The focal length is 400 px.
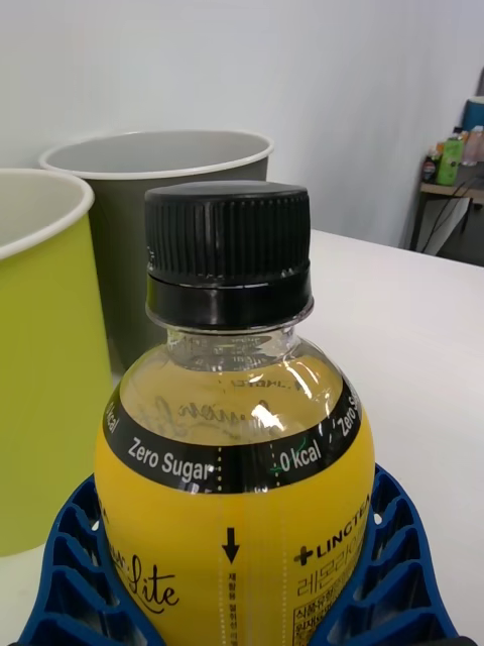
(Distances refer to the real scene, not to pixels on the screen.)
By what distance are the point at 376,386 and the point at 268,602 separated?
0.367 metres

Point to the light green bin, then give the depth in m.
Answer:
(46, 372), 0.229 m

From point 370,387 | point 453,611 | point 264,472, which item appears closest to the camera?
point 264,472

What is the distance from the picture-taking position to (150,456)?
3.36 inches

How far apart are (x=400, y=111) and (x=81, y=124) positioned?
1034 mm

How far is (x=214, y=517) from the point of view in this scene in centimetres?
8.0

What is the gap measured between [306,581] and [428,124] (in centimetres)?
164.0

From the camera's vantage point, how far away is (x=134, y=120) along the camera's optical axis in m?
0.444

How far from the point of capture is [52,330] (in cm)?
22.2

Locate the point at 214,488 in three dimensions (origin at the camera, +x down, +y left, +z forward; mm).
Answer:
(33, 5, 80)

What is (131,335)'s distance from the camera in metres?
0.398

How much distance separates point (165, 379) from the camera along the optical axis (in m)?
0.093

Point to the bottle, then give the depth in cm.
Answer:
(232,474), 8.0 cm

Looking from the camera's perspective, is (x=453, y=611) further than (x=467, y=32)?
No

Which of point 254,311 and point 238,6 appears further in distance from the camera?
point 238,6

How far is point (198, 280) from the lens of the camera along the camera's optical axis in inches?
3.18

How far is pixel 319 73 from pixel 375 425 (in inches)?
25.56

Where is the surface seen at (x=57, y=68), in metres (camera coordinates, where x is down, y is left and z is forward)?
(-0.237, 0.169, 0.362)

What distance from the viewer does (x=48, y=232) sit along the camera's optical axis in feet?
0.630
